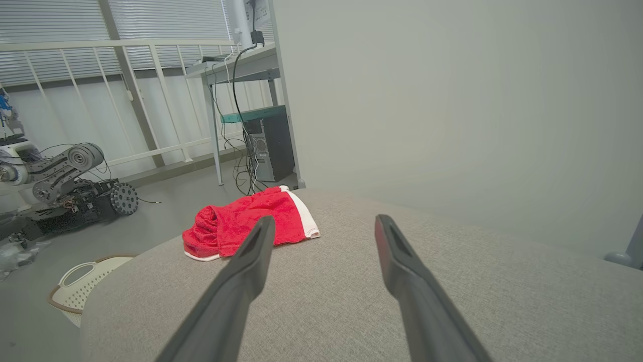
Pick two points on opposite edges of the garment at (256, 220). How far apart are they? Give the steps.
Physical span ≈ 20.9 cm
Opposite edges: (182, 236), (307, 210)
Span in pixels = √((307 − 182)² + (236 − 210)²) = 128 px
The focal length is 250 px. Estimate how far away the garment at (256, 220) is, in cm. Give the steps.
Distance from the camera = focal length × physical span / span in pixels = 250 × 20.9 / 128 = 40.8 cm
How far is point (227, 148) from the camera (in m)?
2.473
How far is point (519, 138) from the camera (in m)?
0.510
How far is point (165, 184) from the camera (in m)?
2.264
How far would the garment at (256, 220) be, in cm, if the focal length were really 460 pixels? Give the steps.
Distance from the camera = focal length × physical span / span in pixels = 460 × 20.9 / 128 = 75.1 cm
